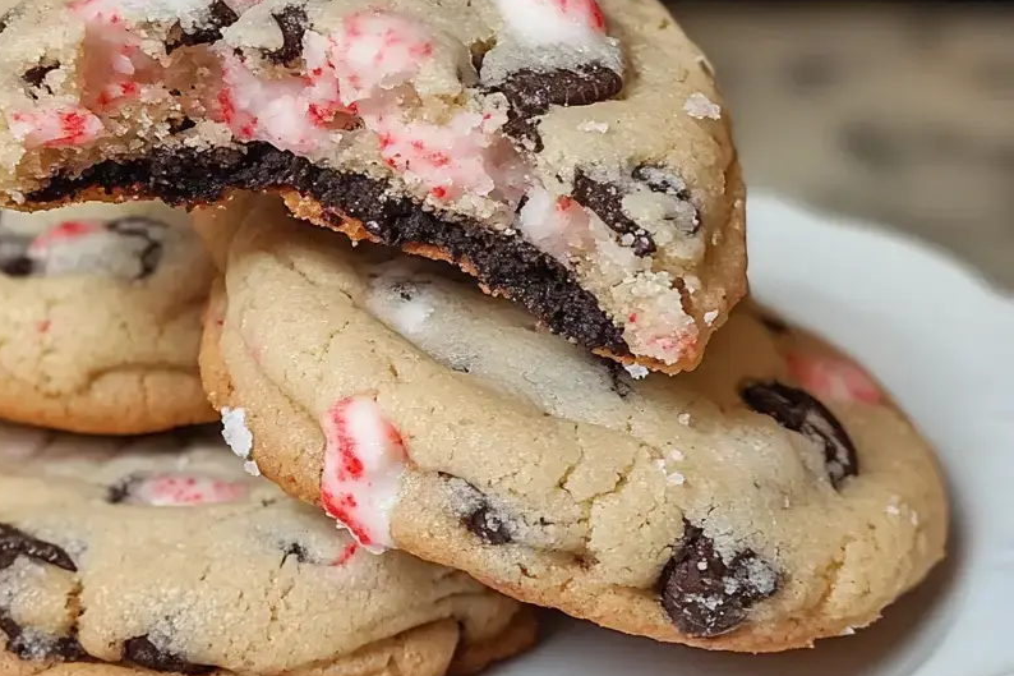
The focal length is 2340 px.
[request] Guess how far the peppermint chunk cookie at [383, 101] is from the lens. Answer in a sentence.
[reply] From the viewpoint of this photo, the peppermint chunk cookie at [383, 101] is 0.236m away.
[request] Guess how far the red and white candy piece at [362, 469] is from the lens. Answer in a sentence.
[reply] From the viewpoint of this photo, the red and white candy piece at [362, 469] is 0.229m away.
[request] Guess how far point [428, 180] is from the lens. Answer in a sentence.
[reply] From the viewpoint of this photo, point [428, 180] is 0.236m away.
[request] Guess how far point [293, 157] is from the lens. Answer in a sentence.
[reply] From the viewpoint of this photo, point [293, 157] is 0.243m away.
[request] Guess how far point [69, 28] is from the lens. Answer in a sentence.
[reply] From the viewpoint of this photo, point [69, 28] is 0.234m away.
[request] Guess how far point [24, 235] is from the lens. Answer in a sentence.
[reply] From the viewpoint of this photo, point [24, 235] is 0.281m away.
